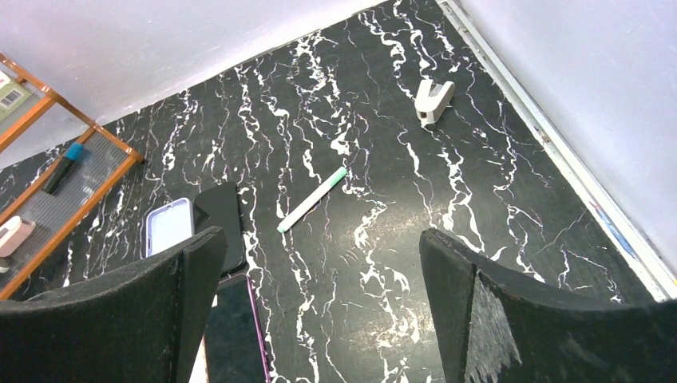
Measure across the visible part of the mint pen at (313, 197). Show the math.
Real span ≈ 12.5 cm
Endpoints: (278, 231), (345, 168)
Span in pixels = √((345 - 278)² + (231 - 168)²) = 92 px
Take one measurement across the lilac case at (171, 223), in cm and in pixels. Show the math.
Real span ≈ 8.2 cm
Endpoints: (146, 236), (192, 213)
Span in pixels = √((192 - 146)² + (236 - 213)²) = 51 px
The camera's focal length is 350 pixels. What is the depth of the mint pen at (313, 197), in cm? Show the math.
Depth = focal length · real span / span in pixels = 350 · 12.5 / 92 = 47.6 cm
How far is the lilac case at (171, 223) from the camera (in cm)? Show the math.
Depth = focal length · real span / span in pixels = 350 · 8.2 / 51 = 56.3 cm
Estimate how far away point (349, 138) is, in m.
0.512
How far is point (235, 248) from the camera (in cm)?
47.2
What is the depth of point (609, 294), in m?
0.328
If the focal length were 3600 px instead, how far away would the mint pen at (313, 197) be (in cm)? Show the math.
Depth = focal length · real span / span in pixels = 3600 · 12.5 / 92 = 489.1 cm
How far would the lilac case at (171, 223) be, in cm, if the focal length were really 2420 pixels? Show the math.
Depth = focal length · real span / span in pixels = 2420 · 8.2 / 51 = 389.1 cm
